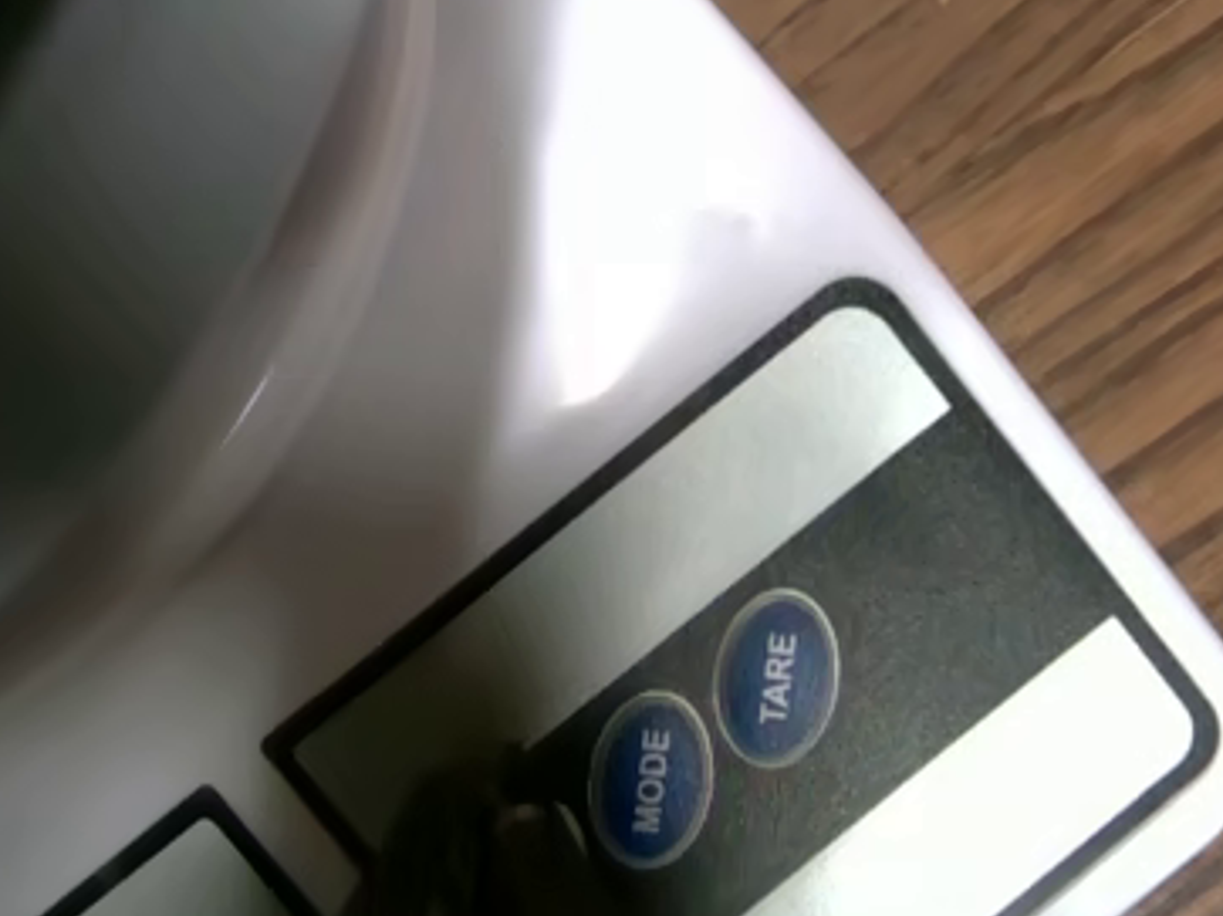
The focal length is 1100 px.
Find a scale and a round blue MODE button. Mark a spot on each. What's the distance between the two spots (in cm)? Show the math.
Scale: at (687, 528), depth: about 9.6 cm
Round blue MODE button: at (650, 782), depth: about 9.7 cm
Offset in the image plane: about 2.3 cm
Depth offset = 9.7 - 9.6 = 0.1 cm
Straight-line distance = sqrt(offset in the image plane^2 + depth offset^2) = sqrt(2.3^2 + 0.1^2) = 2.3 cm
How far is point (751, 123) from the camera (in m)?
0.097
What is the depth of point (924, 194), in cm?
11.8
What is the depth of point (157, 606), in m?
0.096
